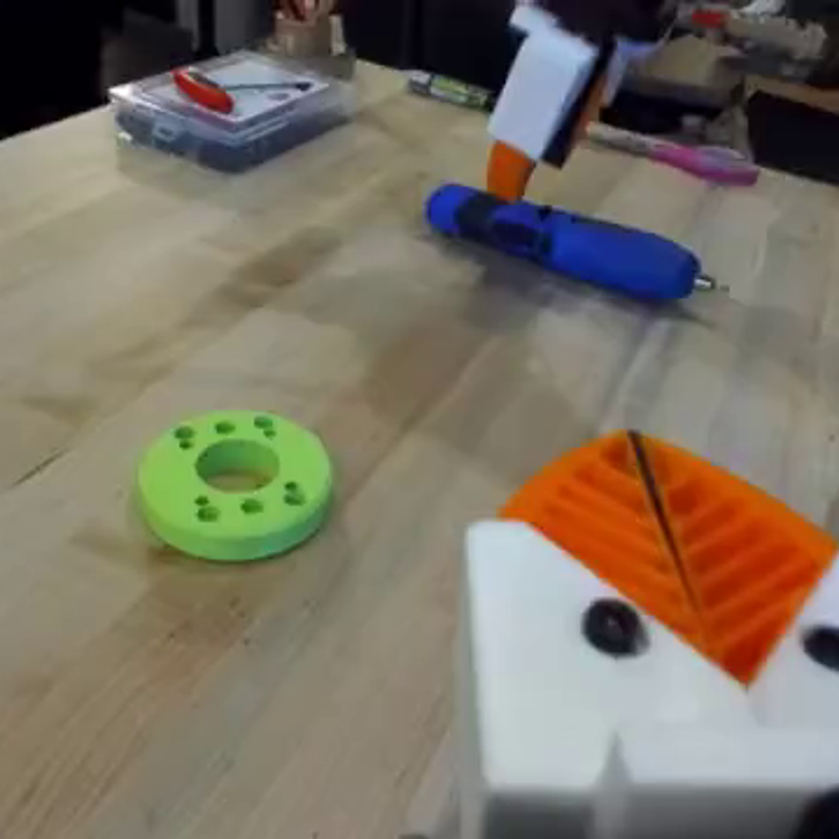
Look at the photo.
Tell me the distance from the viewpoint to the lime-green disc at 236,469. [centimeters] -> roughly 41.4 centimeters
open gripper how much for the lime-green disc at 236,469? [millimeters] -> roughly 86 millimeters
